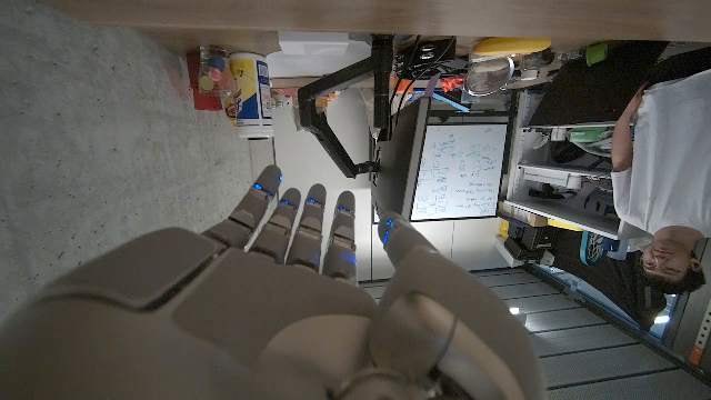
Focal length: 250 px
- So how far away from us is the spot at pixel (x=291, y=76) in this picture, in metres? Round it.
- 0.90 m
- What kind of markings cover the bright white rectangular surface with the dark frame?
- It is covered with lines of handwriting-like marks and small sketches.
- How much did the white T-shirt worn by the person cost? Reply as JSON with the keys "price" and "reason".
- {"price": null, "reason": "The photo can't show what the shirt cost."}
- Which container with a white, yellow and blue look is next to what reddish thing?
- The cylindrical container is next to a red object.
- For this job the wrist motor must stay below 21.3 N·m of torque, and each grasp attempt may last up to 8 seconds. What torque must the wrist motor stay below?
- 21.3 N·m
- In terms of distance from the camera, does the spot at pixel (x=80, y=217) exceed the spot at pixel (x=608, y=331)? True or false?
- false
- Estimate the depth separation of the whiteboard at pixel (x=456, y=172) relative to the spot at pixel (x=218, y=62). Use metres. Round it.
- 1.50 m
